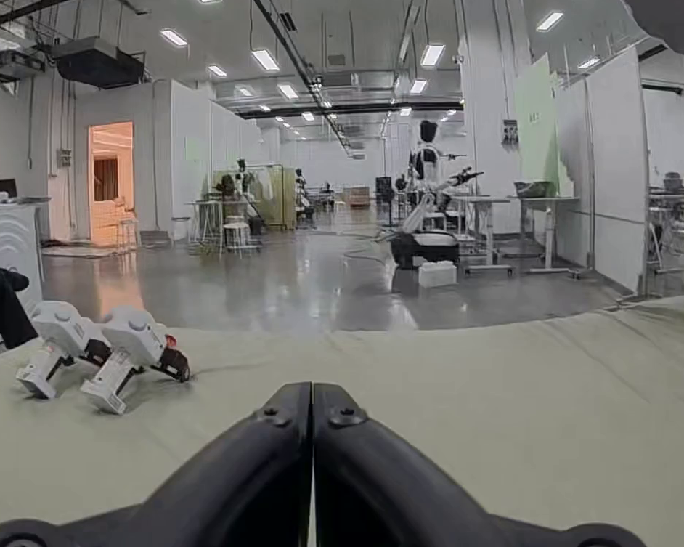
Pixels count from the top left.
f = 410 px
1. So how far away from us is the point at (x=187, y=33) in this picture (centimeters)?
It's 675.1 cm away.
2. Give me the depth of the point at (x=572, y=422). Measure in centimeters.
58.1 cm, roughly.
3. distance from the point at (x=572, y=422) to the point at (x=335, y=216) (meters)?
The distance is about 6.840 m.
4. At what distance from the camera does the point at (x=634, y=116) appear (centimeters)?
Looks like 225.0 cm.
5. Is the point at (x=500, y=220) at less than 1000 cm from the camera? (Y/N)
Y
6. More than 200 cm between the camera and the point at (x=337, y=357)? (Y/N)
N
